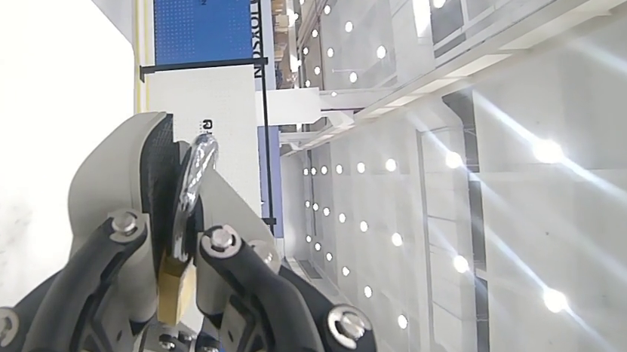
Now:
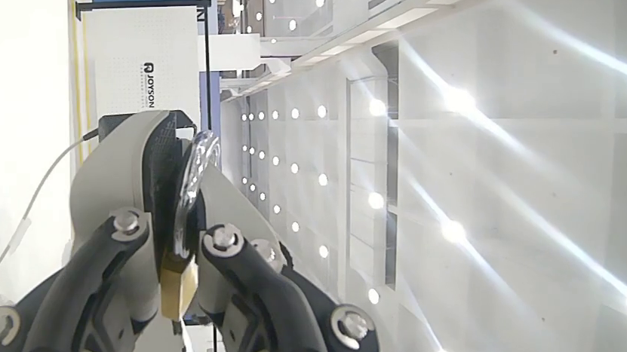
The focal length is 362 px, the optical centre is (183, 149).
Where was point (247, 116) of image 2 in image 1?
[309, 170]
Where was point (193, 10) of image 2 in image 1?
[250, 68]
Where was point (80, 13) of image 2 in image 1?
[144, 76]
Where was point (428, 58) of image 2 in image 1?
[507, 106]
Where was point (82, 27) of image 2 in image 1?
[145, 88]
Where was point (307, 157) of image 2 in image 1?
[377, 214]
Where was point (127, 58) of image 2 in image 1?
[187, 115]
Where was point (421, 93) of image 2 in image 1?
[503, 143]
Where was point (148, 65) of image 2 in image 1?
[207, 121]
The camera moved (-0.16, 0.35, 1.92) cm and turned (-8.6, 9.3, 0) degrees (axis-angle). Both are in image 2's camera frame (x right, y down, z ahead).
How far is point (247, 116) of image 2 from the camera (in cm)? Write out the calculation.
Same point in image 1: (309, 170)
Lens distortion: small
Without the rotation = (309, 170) rotated by (8.6, -9.3, 0) degrees = (246, 116)
Parallax in x = 246 - 247 = -1 px, too small to triangulate
Estimated depth ≈ 870.9 cm
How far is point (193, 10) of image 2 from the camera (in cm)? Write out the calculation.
Same point in image 1: (250, 68)
Lens distortion: small
Without the rotation = (250, 68) rotated by (8.6, -9.3, 0) degrees = (192, 10)
Parallax in x = 192 - 193 = -1 px, too small to triangulate
Estimated depth ≈ 314.0 cm
